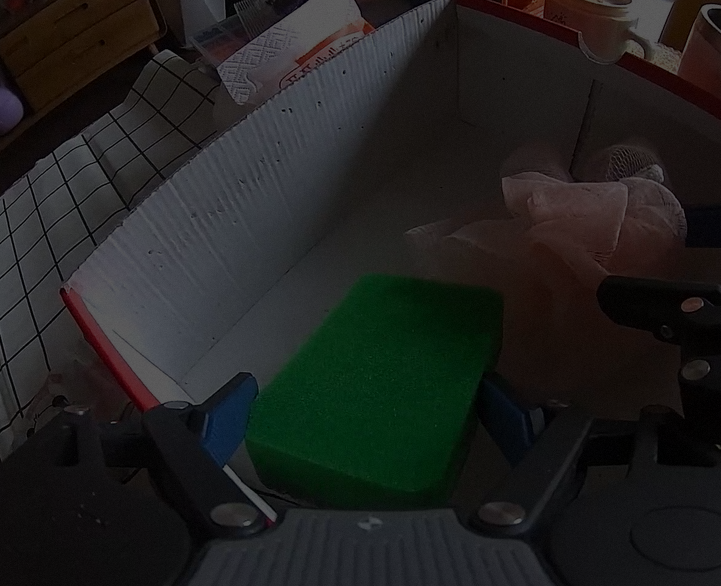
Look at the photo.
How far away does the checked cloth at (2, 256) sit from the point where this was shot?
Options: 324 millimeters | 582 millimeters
324 millimeters
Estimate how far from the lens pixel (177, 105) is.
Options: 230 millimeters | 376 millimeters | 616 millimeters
376 millimeters
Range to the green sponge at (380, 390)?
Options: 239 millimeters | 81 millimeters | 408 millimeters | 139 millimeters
139 millimeters
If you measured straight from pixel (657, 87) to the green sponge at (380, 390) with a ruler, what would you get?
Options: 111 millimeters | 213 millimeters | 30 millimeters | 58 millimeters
213 millimeters
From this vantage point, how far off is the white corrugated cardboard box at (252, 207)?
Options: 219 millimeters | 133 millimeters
219 millimeters
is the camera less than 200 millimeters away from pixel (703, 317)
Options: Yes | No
Yes
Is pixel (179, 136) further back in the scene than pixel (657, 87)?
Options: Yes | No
Yes
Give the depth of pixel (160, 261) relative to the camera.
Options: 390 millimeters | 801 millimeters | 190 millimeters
190 millimeters
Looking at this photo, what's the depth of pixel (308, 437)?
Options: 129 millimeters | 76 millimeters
129 millimeters
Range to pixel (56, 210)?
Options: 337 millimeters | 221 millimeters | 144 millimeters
337 millimeters
